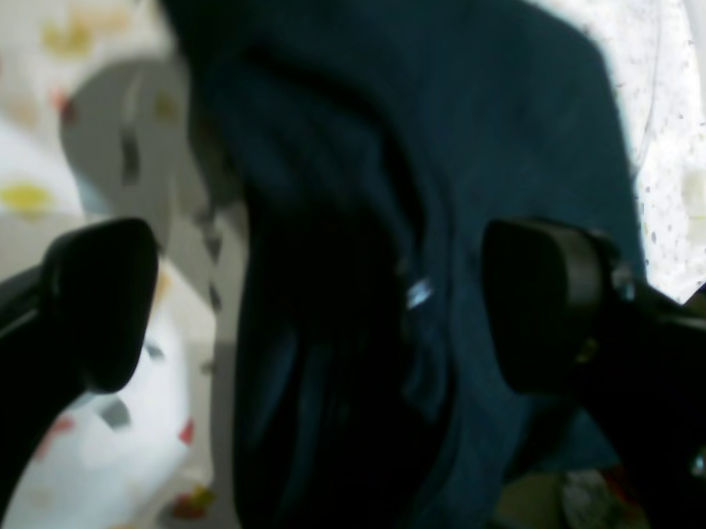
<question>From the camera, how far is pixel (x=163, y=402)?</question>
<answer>12.8 cm</answer>
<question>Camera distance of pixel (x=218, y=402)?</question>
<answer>13.8 cm</answer>
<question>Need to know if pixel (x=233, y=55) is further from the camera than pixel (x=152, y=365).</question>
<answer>yes</answer>
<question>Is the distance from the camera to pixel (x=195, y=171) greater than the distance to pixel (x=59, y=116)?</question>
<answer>yes</answer>
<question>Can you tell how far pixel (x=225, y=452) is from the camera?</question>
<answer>13.7 cm</answer>
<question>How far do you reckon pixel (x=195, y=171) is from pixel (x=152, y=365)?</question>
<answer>6.7 cm</answer>
